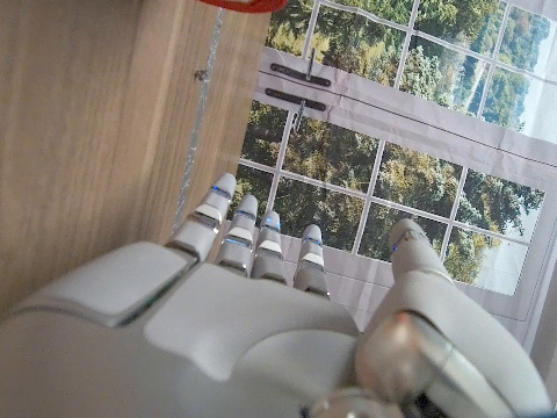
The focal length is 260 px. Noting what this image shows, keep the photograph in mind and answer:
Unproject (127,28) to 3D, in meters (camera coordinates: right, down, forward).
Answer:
(-0.080, -0.090, 0.156)

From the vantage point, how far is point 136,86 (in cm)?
17.4

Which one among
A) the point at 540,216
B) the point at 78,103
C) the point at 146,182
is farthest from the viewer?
the point at 540,216

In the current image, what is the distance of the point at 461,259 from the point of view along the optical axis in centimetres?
53.1

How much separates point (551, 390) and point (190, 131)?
92.7cm

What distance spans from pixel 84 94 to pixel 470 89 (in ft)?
2.165

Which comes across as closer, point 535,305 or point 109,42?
point 109,42

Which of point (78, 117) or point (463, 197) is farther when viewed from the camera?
point (463, 197)

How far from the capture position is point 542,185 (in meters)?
0.512

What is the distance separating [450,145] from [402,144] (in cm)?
11.2

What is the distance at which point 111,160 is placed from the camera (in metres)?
0.168

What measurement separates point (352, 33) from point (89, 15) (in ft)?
1.719

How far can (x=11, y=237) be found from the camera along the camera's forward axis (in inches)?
4.70

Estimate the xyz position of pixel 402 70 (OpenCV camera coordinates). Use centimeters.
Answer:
(26.1, -26.9, 51.9)

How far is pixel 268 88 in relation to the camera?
0.539 metres

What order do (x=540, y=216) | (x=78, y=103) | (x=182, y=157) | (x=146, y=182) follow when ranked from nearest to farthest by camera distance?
(x=78, y=103) < (x=146, y=182) < (x=182, y=157) < (x=540, y=216)

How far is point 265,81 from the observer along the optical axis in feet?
1.768

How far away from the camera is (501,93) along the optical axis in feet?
1.678

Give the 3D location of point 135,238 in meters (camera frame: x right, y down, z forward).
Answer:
(-0.107, 0.021, 0.214)

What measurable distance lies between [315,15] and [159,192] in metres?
0.490

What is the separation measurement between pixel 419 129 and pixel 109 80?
0.546 m

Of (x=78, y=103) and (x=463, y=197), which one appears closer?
(x=78, y=103)

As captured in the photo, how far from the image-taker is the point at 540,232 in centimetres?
51.8
